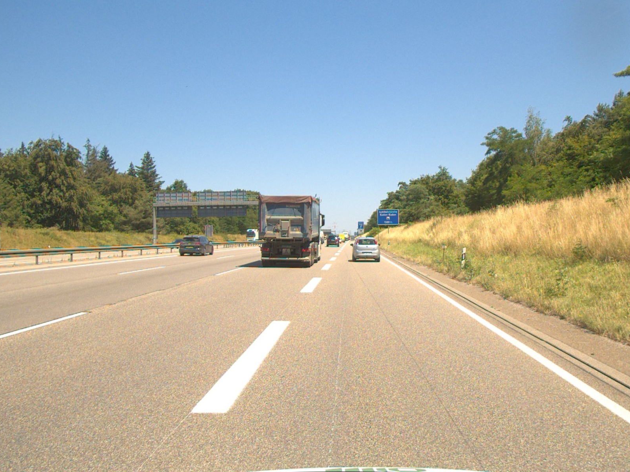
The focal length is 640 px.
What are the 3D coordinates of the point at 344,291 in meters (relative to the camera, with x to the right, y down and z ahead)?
(0.83, 1.48, 17.66)

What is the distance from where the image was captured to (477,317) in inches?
473

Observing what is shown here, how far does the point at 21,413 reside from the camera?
5542 mm

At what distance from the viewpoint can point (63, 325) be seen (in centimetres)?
1078

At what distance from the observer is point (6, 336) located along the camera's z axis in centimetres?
966

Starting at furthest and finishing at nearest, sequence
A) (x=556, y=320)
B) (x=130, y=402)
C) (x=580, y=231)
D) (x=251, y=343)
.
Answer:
1. (x=580, y=231)
2. (x=556, y=320)
3. (x=251, y=343)
4. (x=130, y=402)

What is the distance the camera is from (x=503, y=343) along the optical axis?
9081mm

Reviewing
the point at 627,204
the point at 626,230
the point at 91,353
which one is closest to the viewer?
the point at 91,353

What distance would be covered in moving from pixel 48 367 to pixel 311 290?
35.4 ft

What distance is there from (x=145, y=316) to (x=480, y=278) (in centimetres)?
1153

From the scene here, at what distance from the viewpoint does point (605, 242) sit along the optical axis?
1537 centimetres

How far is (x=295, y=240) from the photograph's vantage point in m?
30.9

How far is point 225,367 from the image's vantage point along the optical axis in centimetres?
756

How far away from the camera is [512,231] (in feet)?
79.5

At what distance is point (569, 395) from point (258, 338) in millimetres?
4878

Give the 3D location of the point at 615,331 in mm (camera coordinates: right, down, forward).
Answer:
(4510, 1366, 9376)

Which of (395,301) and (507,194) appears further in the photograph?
(507,194)

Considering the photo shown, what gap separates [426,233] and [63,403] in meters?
45.9

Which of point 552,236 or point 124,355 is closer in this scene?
point 124,355

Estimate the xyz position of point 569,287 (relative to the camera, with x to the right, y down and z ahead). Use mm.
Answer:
(5525, 1075, 13576)

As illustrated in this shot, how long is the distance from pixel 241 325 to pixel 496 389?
5.60 meters

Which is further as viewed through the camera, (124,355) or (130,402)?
(124,355)

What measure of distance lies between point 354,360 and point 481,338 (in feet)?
8.42
